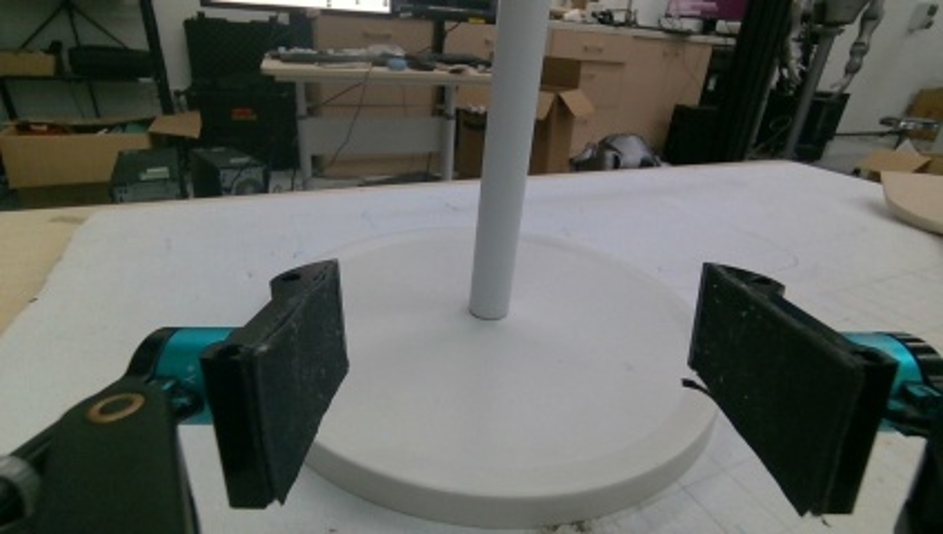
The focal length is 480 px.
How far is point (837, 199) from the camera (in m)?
0.50
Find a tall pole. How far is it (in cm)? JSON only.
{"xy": [497, 239], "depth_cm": 20.9}
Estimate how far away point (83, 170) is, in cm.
200.2
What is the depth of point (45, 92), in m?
2.49
